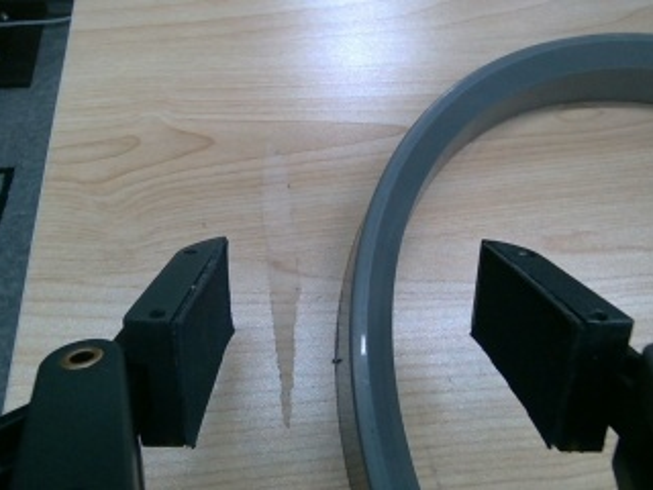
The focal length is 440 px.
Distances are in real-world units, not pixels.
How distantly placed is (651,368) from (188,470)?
0.327 feet

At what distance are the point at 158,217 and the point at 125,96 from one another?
0.056 metres

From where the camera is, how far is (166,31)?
18.1 centimetres

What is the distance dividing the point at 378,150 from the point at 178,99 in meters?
0.077

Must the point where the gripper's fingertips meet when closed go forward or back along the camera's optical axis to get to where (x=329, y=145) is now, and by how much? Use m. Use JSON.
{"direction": "forward", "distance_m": 0.047}

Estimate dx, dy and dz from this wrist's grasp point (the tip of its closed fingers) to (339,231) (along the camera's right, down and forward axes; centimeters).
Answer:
(-0.2, -1.2, 3.1)

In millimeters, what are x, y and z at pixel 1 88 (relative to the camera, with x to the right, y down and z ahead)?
(-764, -367, 1008)

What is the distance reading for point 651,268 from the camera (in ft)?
0.490

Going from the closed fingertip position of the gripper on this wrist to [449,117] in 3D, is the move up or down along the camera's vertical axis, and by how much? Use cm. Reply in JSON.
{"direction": "up", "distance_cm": 5.0}

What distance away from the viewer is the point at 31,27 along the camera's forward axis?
1093 mm

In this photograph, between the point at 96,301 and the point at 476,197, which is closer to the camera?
the point at 96,301

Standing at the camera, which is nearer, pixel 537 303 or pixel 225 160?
pixel 537 303

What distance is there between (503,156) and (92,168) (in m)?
0.146

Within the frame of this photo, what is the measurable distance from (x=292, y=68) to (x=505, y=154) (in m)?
0.089

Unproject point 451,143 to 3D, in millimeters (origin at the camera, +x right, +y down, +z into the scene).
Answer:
(42, -34, 150)

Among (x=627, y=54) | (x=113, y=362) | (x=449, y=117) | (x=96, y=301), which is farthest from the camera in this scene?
(x=627, y=54)

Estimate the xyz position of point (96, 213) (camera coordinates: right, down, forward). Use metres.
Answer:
(-0.073, -0.010, 0.138)

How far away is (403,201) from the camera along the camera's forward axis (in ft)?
0.428

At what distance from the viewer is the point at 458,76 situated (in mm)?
185

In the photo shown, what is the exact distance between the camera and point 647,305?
0.143 m

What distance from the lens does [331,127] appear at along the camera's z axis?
6.49 inches

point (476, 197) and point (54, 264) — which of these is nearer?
point (54, 264)

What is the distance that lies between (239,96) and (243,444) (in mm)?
121

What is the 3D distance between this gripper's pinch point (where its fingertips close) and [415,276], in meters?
0.034

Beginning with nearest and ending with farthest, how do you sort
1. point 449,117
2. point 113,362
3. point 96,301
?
point 113,362, point 96,301, point 449,117

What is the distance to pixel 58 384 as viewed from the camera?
0.060 metres

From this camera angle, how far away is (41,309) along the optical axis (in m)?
0.122
